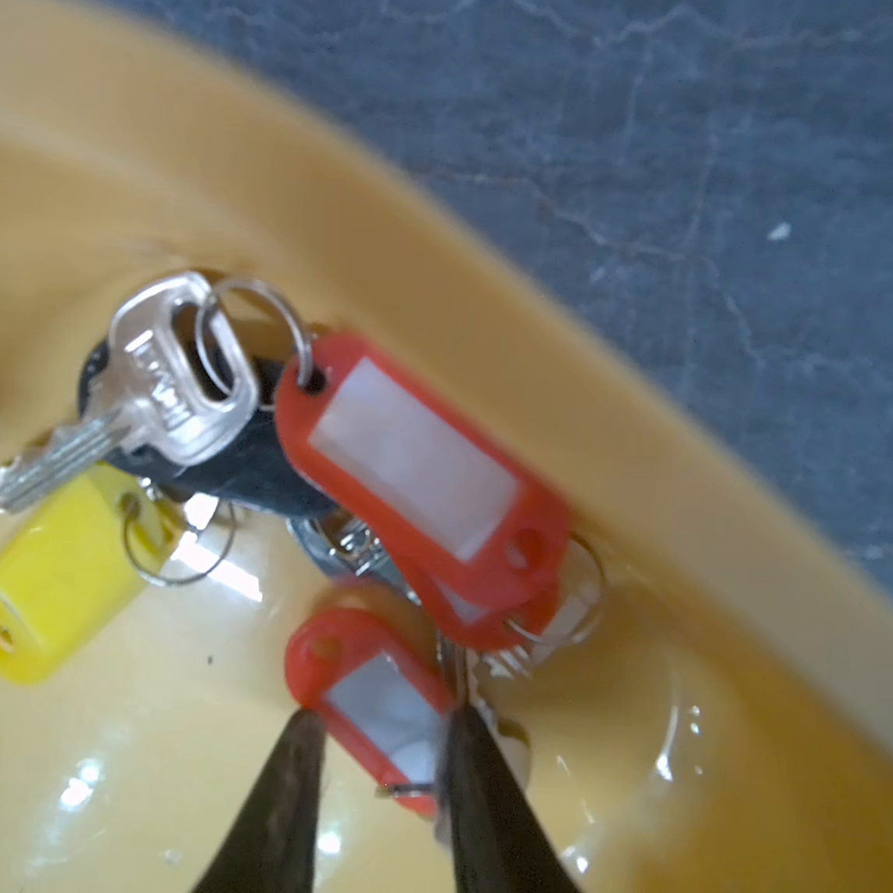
To drag the labelled red tag seen at (454, 507) away from the yellow-tagged key seen at (58, 582), should I pull it rightward in the picture? -> Yes.
Is the yellow-tagged key seen at (58, 582)'s center x pixel coordinate less than the red-tagged key seen at (355, 672)'s? -> Yes.
